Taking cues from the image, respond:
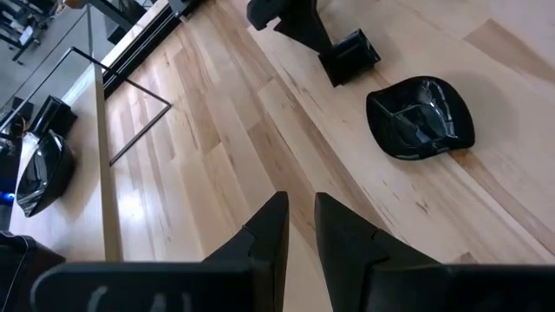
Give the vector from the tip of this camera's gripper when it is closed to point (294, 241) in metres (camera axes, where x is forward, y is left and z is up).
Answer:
(0.214, -0.007, -0.076)

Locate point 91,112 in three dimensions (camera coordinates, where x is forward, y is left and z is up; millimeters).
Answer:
(372, 251, 62)

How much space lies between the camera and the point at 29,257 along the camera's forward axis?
0.245 metres

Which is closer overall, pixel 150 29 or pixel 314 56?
pixel 314 56

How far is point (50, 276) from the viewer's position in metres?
0.035

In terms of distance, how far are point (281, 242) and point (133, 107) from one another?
25.95 inches

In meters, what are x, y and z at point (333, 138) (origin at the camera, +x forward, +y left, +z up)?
(0.344, -0.066, 0.025)

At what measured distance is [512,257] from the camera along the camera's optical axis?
22.3 cm

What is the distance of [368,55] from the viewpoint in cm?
34.7

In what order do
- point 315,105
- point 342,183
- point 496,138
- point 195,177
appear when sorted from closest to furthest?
point 496,138
point 342,183
point 315,105
point 195,177

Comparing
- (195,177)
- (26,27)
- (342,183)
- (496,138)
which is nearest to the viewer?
(496,138)

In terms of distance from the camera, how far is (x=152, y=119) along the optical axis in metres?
0.568

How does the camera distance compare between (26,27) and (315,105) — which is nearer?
(315,105)

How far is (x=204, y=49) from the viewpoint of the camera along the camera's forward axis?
56.0 centimetres

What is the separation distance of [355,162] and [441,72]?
135 millimetres

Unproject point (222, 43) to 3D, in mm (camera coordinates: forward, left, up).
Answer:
(535, 109, 219)

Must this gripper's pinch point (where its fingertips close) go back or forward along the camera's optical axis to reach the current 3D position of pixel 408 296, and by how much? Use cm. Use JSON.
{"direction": "back", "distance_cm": 6.4}

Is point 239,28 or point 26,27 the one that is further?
point 26,27

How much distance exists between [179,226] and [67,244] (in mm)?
153

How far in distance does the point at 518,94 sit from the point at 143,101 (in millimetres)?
630

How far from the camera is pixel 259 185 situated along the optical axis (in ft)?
1.232

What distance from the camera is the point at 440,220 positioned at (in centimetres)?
25.7

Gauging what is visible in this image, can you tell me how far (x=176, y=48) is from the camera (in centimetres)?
62.0

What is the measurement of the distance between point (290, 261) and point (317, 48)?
0.266 m

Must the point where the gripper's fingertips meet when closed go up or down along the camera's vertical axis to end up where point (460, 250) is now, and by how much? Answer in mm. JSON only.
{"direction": "down", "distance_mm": 61}

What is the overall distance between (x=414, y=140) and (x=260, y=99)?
0.237 metres

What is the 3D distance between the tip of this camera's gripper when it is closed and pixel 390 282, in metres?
0.059
